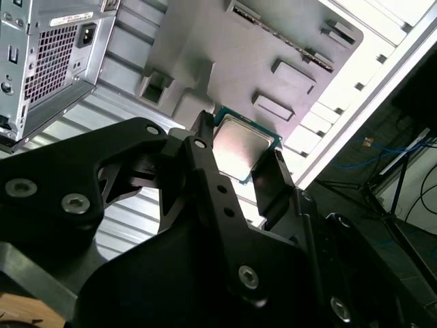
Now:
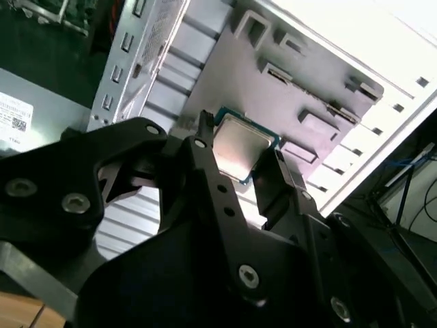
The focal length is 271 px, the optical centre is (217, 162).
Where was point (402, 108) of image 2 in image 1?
[385, 58]
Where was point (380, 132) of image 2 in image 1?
[362, 87]
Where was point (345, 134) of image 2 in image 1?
[323, 88]
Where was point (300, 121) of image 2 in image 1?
[273, 72]
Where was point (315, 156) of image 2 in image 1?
[291, 112]
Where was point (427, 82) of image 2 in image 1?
[411, 27]
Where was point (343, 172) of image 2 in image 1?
[323, 134]
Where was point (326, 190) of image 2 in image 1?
[307, 155]
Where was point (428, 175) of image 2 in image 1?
[424, 163]
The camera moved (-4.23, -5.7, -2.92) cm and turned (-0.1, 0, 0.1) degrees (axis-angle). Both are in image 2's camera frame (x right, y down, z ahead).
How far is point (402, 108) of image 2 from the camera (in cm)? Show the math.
Same point in image 1: (385, 58)
Lens distortion: small
With the camera's turn undone = (385, 58) rotated by (0.1, 0, -0.1) degrees = (385, 57)
Disparity in y = 57 - 108 = -51 px
Pixels from centre = 57 - 162 = -105 px
Depth = (focal length * move down - pixels from centre * move ahead) / disparity = (271 * (-5.7) - (-105) * (-2.92)) / (-51) = (-1544.7 - 306.6) / (-51) = -1851.3 / (-51) = 36.3 cm
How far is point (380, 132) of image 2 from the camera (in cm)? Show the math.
Same point in image 1: (362, 87)
Lens distortion: small
With the camera's turn undone = (362, 87) rotated by (0.1, 0, -0.1) degrees = (362, 86)
Disparity in y = 86 - 132 = -46 px
Pixels from centre = 86 - 162 = -76 px
Depth = (focal length * move down - pixels from centre * move ahead) / disparity = (271 * (-5.7) - (-76) * (-2.92)) / (-46) = (-1544.7 - 221.92) / (-46) = -1766.62 / (-46) = 38.4 cm
